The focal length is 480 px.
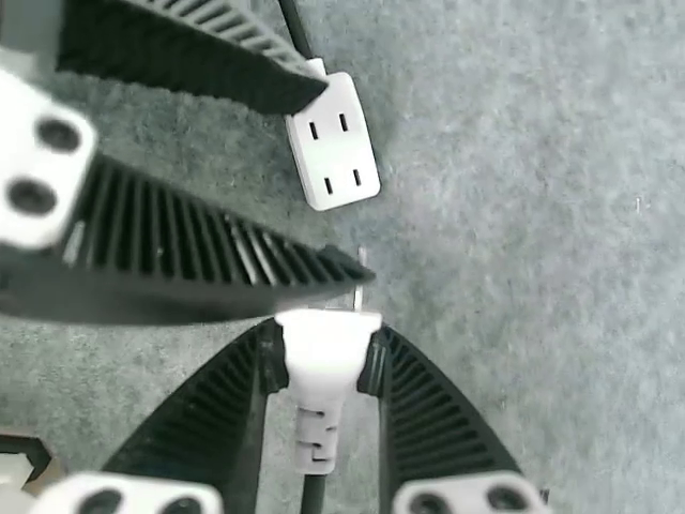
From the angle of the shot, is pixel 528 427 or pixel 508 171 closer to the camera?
pixel 508 171

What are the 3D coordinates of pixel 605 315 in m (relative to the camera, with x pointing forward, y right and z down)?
(0.260, 0.135, 0.031)

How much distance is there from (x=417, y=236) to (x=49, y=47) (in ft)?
0.53

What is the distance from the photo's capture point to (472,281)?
239 mm

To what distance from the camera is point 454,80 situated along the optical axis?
0.695 feet

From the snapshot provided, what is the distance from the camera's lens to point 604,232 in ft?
0.81

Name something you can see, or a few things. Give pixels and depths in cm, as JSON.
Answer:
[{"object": "table", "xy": [535, 214], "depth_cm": 23.6}, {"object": "plug", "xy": [321, 369], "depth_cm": 12.1}, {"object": "socket", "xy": [334, 155], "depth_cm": 20.0}]

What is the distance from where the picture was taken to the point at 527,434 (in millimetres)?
271

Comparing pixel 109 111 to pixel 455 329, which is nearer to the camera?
pixel 109 111

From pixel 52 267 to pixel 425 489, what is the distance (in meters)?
0.07

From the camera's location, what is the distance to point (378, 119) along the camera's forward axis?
0.689 feet

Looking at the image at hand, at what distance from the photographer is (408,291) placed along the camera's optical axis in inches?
9.24

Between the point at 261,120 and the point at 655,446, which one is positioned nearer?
the point at 261,120

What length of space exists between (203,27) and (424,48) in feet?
0.36

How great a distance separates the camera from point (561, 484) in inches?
11.26

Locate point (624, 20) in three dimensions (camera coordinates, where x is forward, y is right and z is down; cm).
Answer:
(21.9, 12.4, -10.7)

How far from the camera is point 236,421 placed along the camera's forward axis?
0.09 meters

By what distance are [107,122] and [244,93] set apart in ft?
0.27
